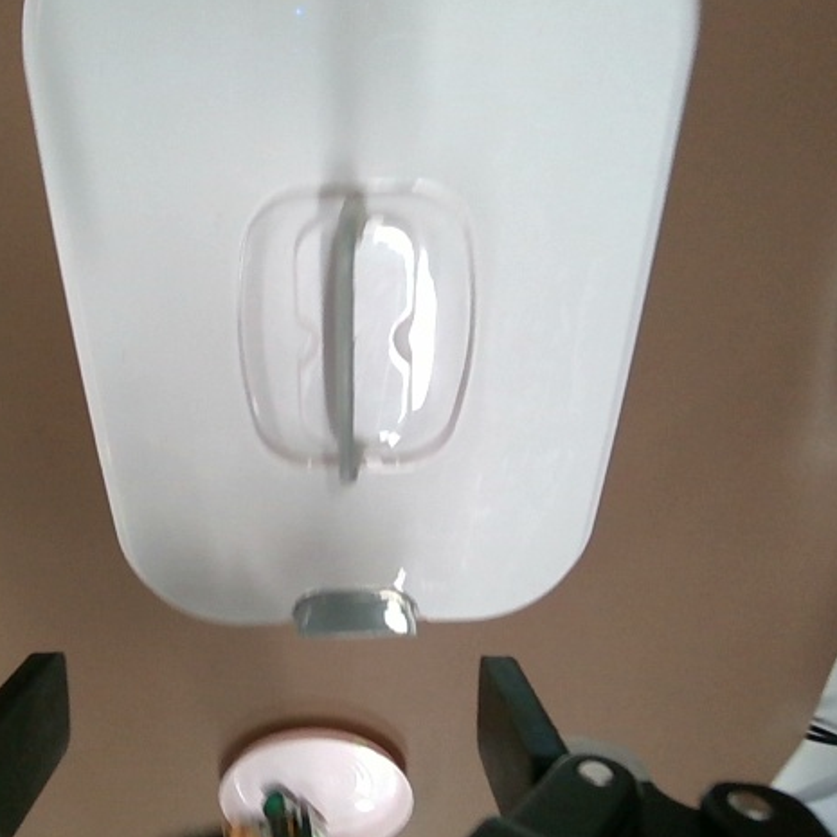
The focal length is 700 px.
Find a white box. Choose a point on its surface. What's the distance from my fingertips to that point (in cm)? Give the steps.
Where the fingertips would meet: pixel (273, 694), depth ≈ 16.4 cm
White box: pixel (186, 261), depth ≈ 27.8 cm
Forward = object depth − fingertip depth = 27.8 − 16.4 = 11.4 cm
Right of the fingertips ≈ -4.2 cm
Down from the fingertips ≈ -12.9 cm
Distance = √(forward² + right² + down²) = √(11.4² + (-4.2)² + (-12.9)²) = 17.7 cm
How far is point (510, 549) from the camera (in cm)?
34.4
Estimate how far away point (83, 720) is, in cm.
61.5
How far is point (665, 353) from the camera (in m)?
0.45
